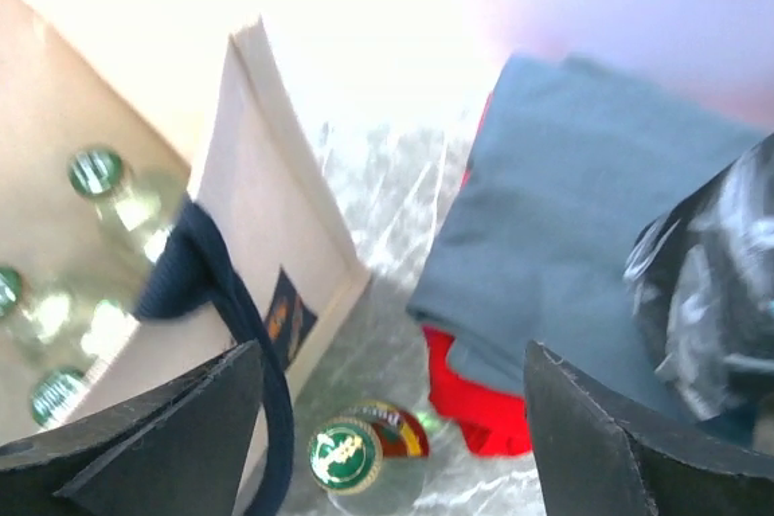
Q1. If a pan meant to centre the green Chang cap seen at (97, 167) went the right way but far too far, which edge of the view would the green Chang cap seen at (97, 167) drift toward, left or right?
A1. right

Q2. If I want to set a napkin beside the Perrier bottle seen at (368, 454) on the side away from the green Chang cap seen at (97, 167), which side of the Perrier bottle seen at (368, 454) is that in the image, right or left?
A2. right

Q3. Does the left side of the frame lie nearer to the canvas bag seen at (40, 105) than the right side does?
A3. yes

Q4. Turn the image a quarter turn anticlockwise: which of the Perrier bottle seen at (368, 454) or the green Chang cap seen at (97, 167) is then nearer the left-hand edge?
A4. the green Chang cap

